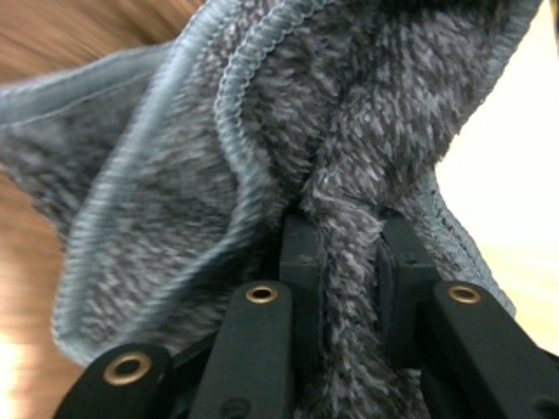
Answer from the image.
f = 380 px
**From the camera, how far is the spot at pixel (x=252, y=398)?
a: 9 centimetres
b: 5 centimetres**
b

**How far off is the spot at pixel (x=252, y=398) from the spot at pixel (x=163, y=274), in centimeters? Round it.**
5 centimetres.

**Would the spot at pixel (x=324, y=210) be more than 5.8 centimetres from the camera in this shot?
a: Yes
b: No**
a

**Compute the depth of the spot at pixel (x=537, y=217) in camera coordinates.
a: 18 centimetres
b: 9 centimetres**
a

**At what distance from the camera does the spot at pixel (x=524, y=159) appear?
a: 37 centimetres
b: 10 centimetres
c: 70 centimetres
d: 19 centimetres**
d

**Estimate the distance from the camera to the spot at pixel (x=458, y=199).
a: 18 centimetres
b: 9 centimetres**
a

